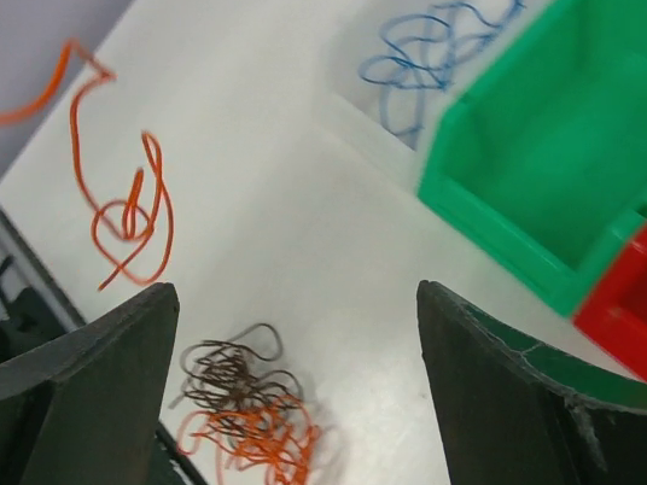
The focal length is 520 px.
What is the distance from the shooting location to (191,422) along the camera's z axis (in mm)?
403

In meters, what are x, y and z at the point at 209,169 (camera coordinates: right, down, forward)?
(-0.107, -0.069, 0.484)

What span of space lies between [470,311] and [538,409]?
40 millimetres

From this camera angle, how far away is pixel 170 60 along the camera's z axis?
56.2 cm

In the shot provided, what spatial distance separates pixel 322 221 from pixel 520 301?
157mm

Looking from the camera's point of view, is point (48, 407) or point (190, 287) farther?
point (190, 287)

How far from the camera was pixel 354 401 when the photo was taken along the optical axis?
35.6cm

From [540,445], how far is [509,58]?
275 millimetres

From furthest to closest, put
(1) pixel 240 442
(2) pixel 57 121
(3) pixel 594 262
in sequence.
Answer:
(2) pixel 57 121 > (1) pixel 240 442 > (3) pixel 594 262

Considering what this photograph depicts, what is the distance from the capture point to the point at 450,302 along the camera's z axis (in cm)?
12.3

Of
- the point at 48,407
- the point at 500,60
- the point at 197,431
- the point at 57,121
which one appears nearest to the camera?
the point at 48,407

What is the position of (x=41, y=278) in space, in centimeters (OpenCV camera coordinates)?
(-29.4, 3.7, 52.9)

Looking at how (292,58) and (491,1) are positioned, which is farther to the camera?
(292,58)

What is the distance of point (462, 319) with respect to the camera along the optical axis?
0.366 feet

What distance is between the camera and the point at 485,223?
1.034 ft

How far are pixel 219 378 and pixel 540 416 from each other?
345 mm

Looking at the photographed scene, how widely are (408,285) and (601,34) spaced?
20.2cm

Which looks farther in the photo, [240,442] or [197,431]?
[197,431]

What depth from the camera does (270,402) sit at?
37.3cm

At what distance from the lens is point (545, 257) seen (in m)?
0.292

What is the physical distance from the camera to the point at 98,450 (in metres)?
0.091

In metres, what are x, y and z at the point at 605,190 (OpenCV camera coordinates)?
(0.175, -0.033, 0.331)

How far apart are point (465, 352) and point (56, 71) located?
0.703 meters
